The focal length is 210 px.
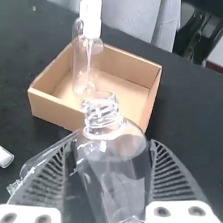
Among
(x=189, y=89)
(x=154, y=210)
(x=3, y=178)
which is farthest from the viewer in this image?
(x=189, y=89)

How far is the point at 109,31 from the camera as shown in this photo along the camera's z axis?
442mm

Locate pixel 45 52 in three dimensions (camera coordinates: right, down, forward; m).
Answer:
(-0.117, -0.104, 0.375)

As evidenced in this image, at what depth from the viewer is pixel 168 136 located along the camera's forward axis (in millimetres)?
308

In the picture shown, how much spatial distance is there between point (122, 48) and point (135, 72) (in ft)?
0.295

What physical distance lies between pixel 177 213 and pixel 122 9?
48.2 cm

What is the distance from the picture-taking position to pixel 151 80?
1.151 feet

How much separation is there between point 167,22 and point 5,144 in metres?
0.428

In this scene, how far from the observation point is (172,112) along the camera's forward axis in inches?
13.26

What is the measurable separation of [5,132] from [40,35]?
21.0 centimetres

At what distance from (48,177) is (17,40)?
357 mm

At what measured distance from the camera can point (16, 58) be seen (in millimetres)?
355

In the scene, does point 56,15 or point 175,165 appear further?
point 56,15

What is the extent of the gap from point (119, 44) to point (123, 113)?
0.551 feet

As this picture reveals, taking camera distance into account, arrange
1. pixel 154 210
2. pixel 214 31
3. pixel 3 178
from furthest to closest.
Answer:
pixel 214 31
pixel 3 178
pixel 154 210

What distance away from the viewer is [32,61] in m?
0.357

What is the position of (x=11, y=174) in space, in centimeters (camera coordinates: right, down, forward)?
(-11.5, 7.3, 24.6)

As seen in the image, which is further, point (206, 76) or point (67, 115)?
point (206, 76)

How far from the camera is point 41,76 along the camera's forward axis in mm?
271

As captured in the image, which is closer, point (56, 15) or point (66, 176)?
point (66, 176)

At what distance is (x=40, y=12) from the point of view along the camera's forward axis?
442 mm

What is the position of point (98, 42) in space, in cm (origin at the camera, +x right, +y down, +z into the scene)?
(-1.7, -9.0, 27.7)

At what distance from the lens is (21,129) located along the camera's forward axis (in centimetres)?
28.1
